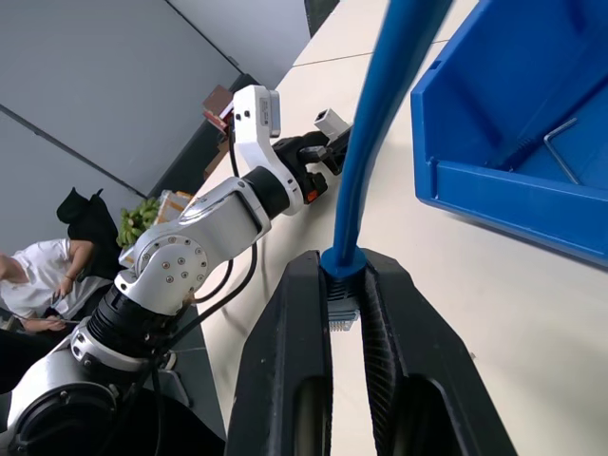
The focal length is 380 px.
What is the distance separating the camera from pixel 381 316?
0.07 meters

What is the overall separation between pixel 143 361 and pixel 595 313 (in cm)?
28.9

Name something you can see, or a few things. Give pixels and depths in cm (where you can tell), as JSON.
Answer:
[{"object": "person", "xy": [38, 275]}, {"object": "thin bent metal key", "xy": [548, 141], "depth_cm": 21.3}]

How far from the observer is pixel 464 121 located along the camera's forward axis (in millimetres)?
211

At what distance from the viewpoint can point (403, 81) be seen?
0.06 m

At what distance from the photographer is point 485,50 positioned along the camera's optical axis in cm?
20.6

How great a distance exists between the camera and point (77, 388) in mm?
260

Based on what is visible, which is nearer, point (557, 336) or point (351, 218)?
point (351, 218)

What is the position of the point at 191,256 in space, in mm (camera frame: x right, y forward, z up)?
(-82, 287, -22)

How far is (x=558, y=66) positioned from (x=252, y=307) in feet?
0.99

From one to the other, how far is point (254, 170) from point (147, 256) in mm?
115

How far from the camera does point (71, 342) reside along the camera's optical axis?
285 millimetres

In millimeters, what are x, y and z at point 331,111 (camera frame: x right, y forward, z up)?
(34, 395, 122)

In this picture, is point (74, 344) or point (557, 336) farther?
point (74, 344)

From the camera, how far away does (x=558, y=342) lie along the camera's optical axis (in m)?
0.17

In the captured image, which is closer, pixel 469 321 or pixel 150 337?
pixel 469 321

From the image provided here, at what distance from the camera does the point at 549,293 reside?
17.9 cm

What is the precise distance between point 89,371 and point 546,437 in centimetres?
28.5
